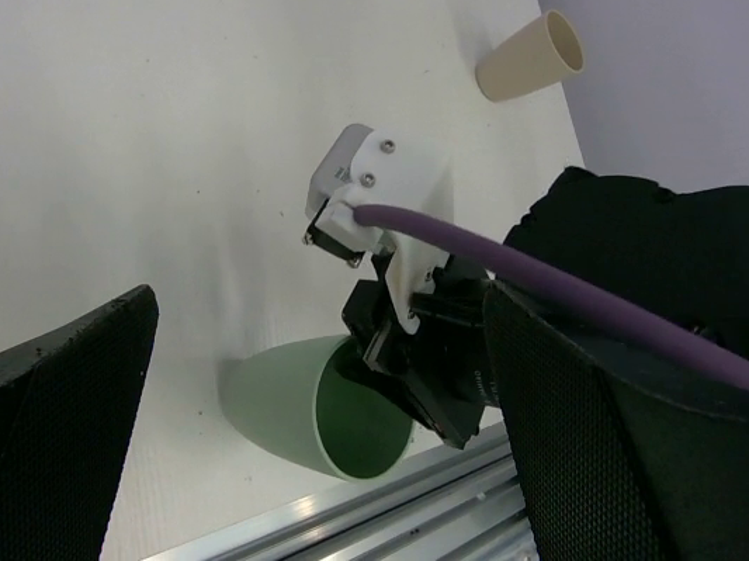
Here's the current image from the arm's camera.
What direction, left or right, puts the gripper in line with the mint cup? Return JSON.
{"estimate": "left"}
Would the gripper still be short of the mint cup after advancing 3 in in the direction it points? Return JSON.
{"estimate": false}
